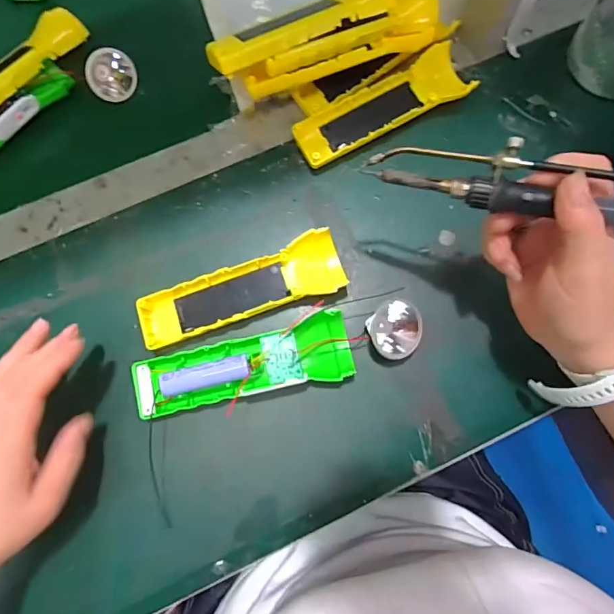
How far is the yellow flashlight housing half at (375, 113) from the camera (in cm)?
38.9
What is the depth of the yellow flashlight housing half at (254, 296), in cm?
35.1
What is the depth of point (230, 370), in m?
0.31
